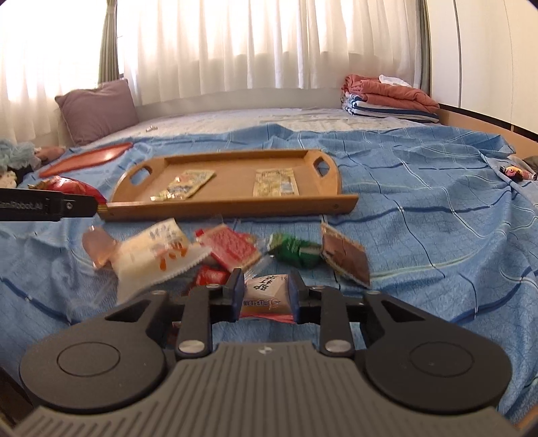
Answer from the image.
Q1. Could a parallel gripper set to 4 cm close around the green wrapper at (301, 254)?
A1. Yes

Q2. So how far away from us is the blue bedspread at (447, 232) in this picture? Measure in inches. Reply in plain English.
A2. Looking through the camera, the blue bedspread at (447, 232) is about 10.4 in away.

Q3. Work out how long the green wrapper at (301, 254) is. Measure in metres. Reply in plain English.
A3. The maximum extent of the green wrapper at (301, 254) is roughly 0.052 m.

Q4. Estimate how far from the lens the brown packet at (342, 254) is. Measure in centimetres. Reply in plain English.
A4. The range from the camera to the brown packet at (342, 254) is 21.2 cm.

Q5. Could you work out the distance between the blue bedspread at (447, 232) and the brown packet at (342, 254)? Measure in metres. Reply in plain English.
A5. The brown packet at (342, 254) lies at a distance from the blue bedspread at (447, 232) of about 0.176 m.

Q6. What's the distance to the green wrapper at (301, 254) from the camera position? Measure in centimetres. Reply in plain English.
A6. Along the camera's viewing axis, the green wrapper at (301, 254) is 22.5 cm out.

